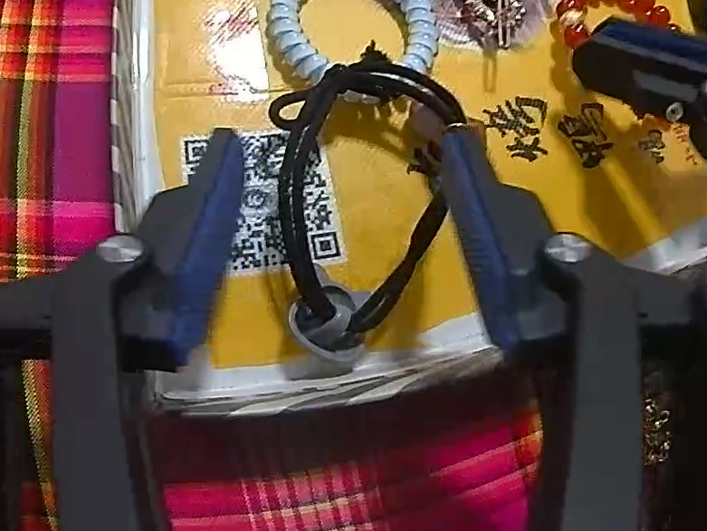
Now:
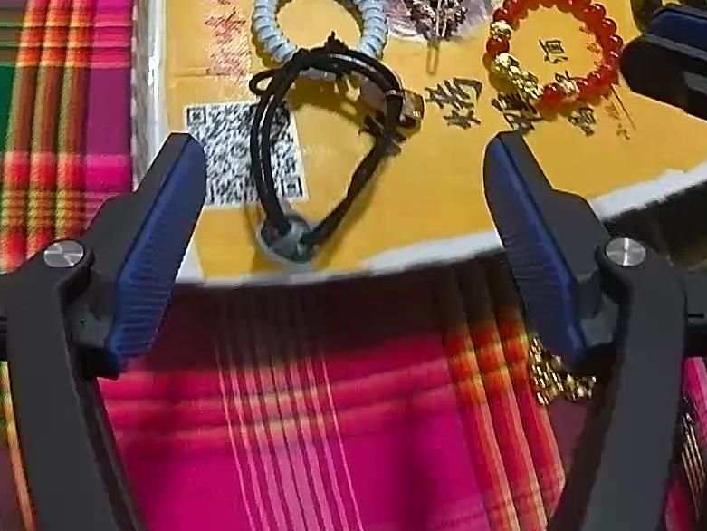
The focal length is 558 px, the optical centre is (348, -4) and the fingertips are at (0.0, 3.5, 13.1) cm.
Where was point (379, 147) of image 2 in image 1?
[438, 190]
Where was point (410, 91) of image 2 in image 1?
[470, 116]
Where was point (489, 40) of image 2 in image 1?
[552, 48]
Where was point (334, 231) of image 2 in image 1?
[386, 307]
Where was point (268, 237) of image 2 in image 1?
[301, 320]
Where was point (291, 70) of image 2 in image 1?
[328, 93]
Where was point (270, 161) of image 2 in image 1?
[301, 212]
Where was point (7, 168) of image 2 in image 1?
out of view
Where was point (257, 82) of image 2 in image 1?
[281, 107]
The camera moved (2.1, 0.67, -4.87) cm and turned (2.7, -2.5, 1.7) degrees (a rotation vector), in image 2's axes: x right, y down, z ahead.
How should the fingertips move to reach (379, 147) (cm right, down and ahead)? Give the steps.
In image 1: (438, 190)
Lens distortion: small
With the camera's turn undone = (438, 190) rotated by (-2.7, 2.5, -1.7) degrees = (471, 219)
Disparity in x = 471 − 379 = 92 px
Pixels from centre = 471 − 348 = 123 px
Depth = (focal length × move right − pixels from centre × move ahead) / disparity = (558 × 2.1 − 123 × (-4.87)) / 92 = (1171.8 − (-599.01)) / 92 = 1770.81 / 92 = 19.2 cm
Right of the camera = (x − centre x) × depth / focal length = (379 − 348) × 19.2 / 558 = 1.1 cm
Down from the camera = (y − centre y) × depth / focal length = (147 − (-4)) × 19.2 / 558 = 5.2 cm
From the fingertips = (right, down, depth) − fingertips = (1.1, 5.2, 19.2) − (0.0, 3.5, 13.1) = (1.1, 1.7, 6.1) cm
Between the fingers? no
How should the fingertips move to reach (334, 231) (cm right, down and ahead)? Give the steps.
In image 1: (386, 307)
Lens distortion: too large to triangulate
Depth ≈ 16.3 cm
Right of the camera ≈ -0.5 cm
Down from the camera ≈ 7.3 cm
From the fingertips = (right, down, depth) − fingertips = (-0.5, 7.3, 16.3) − (0.0, 3.5, 13.1) = (-0.5, 3.8, 3.2) cm
Between the fingers? no
